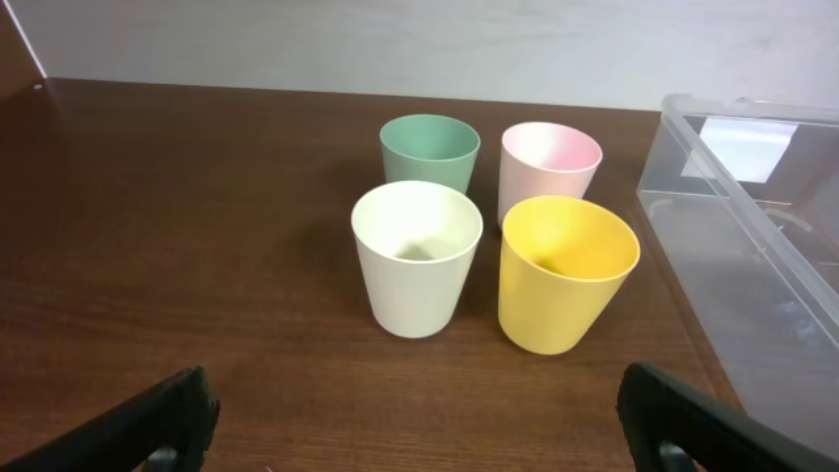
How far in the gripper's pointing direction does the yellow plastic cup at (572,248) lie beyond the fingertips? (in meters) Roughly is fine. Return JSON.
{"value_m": 0.19}
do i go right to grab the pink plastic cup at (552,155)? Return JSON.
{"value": true}
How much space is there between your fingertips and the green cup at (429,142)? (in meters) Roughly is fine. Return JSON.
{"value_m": 0.30}
